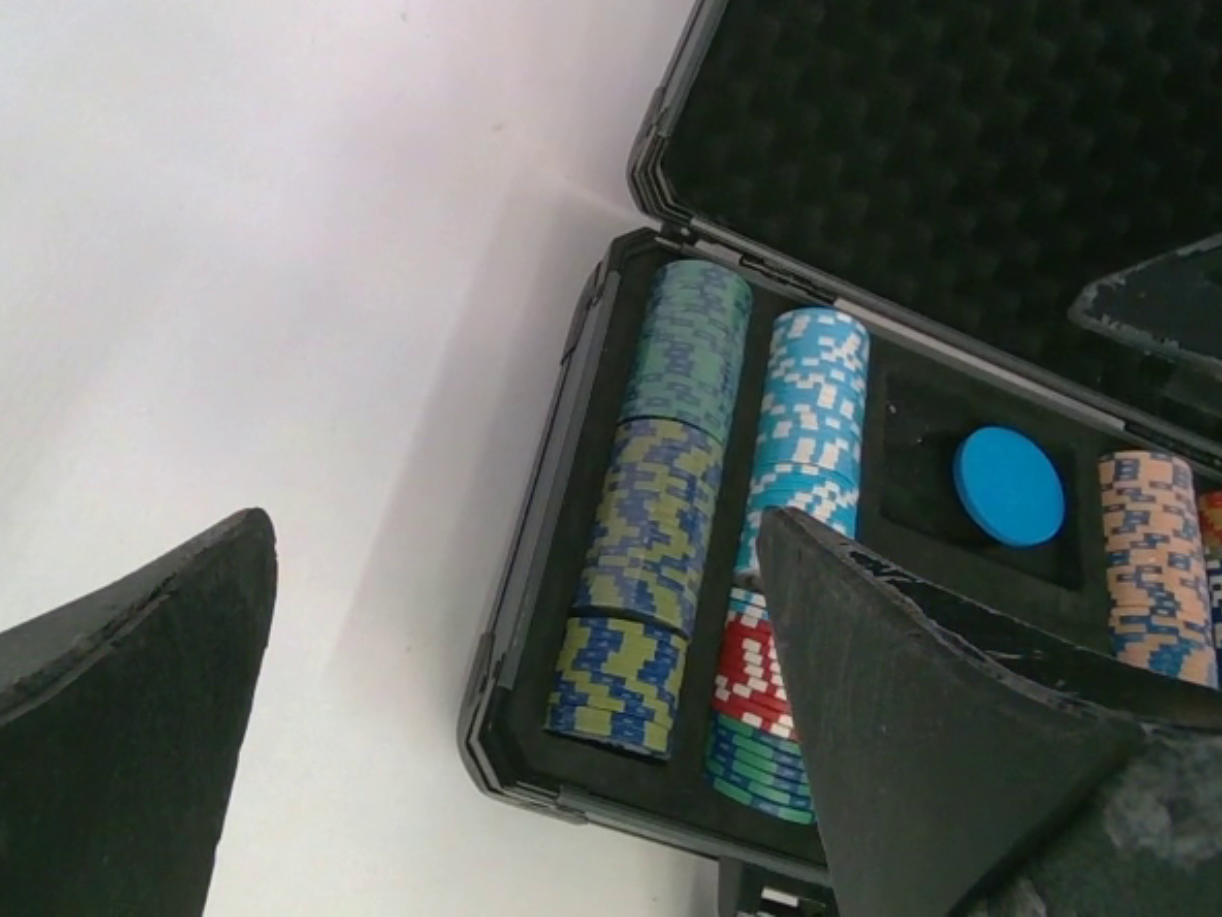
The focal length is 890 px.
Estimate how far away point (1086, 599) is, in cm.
33.5
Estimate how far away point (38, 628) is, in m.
0.094
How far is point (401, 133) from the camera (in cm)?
39.0
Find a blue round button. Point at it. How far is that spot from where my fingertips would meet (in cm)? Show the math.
Where the fingertips would meet: at (517, 530), depth: about 14.9 cm
Blue round button: at (1006, 473), depth: about 35.3 cm
Ahead = object depth - fingertip depth = 35.3 - 14.9 = 20.4 cm
Right of the fingertips: about 19.3 cm
Down from the fingertips: about 0.2 cm
Distance = sqrt(ahead^2 + right^2 + down^2) = sqrt(20.4^2 + 19.3^2 + 0.2^2) = 28.1 cm
